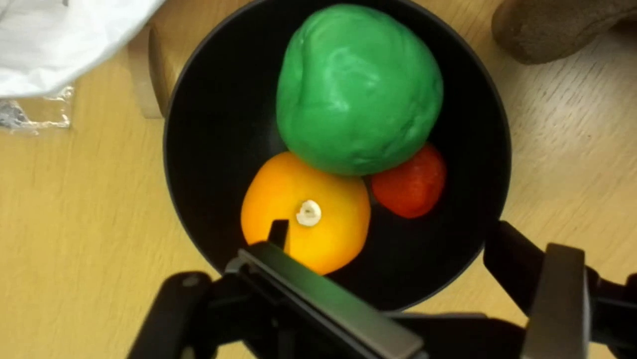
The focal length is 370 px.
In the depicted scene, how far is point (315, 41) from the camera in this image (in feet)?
0.47

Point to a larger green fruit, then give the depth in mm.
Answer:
[358,89], 141 mm

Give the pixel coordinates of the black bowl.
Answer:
(223,100)

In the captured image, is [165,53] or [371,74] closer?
[371,74]

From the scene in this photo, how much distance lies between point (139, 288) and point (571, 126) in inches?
13.33

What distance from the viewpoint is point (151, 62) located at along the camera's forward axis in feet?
0.76

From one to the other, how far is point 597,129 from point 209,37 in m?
0.22

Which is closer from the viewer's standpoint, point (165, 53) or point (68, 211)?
point (165, 53)

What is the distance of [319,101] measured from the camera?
0.14 meters

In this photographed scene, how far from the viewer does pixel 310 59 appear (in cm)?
14.5

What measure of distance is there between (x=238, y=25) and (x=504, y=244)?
5.81 inches

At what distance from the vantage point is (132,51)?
226 millimetres

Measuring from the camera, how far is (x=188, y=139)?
0.20 metres

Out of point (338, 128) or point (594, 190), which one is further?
point (594, 190)

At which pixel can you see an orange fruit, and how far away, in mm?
[329,234], 198 mm

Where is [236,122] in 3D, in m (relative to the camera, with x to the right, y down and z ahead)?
(-0.052, -0.036, 0.225)

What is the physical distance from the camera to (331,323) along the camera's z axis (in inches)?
3.22

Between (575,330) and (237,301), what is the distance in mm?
85

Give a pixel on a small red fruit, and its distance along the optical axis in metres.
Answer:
(410, 185), 0.206 metres

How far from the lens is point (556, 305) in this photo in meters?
0.09

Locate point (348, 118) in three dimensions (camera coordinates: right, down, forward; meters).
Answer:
(0.011, -0.025, 0.144)
